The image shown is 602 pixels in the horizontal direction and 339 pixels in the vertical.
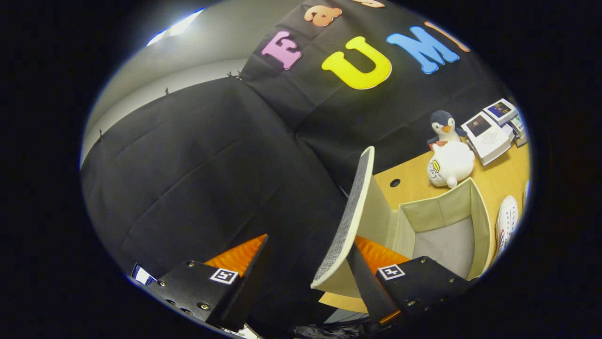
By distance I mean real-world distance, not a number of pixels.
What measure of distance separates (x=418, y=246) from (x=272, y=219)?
0.626 metres

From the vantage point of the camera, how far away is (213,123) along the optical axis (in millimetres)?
657

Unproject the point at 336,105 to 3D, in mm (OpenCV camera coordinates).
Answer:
(171, -440, 752)

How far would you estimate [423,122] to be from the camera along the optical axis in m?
0.559

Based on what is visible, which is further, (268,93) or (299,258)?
(268,93)

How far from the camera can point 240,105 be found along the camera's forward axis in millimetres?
789

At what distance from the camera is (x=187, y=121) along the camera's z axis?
1.841 ft

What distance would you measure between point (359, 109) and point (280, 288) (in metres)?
1.153

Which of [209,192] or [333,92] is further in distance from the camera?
[333,92]

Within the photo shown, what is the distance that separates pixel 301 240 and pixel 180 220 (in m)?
0.615

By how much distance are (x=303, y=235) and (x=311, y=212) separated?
0.164 m

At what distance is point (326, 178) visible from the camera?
3.336 ft

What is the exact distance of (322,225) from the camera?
88.8cm

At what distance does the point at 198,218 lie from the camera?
491mm

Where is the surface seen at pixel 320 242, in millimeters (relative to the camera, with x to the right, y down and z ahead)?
(94, 460, 841)

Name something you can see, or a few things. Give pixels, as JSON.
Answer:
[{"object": "white plush toy", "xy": [451, 164]}, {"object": "counter", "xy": [498, 179]}, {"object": "storage box", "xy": [479, 221]}, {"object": "penguin toy", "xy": [443, 126]}]

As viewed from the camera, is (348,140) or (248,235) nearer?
(248,235)

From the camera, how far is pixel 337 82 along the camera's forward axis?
0.660 metres
